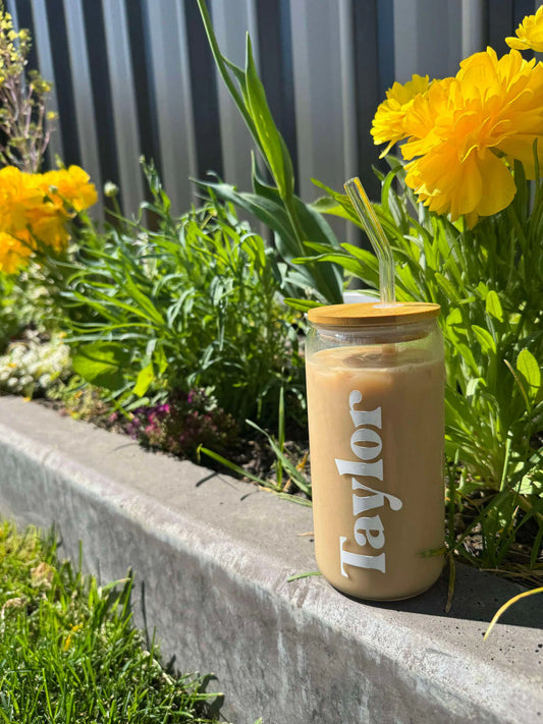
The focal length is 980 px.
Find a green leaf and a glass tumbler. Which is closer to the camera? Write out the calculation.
Green leaf: at (268, 128), depth: about 64.2 cm
Glass tumbler: at (377, 447), depth: about 47.3 cm
Depths: 47.3 < 64.2
Answer: glass tumbler
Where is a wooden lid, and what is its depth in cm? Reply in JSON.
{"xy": [372, 314], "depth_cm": 46.1}
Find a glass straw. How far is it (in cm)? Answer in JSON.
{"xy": [374, 239], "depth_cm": 48.4}
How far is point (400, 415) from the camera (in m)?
0.471
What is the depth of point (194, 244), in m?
0.778
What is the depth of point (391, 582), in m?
0.488
